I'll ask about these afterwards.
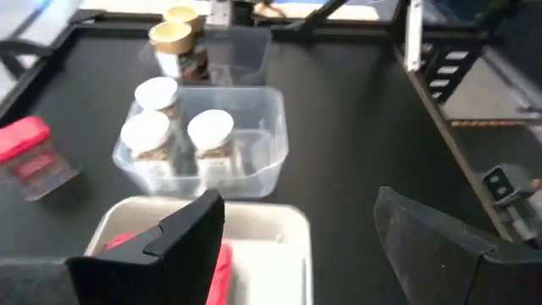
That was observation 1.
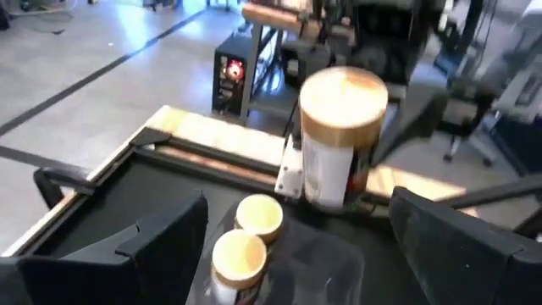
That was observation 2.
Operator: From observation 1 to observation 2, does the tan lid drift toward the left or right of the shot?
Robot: right
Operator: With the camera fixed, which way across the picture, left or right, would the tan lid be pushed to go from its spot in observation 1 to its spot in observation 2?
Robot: right
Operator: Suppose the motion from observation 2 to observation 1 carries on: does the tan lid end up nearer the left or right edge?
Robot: left
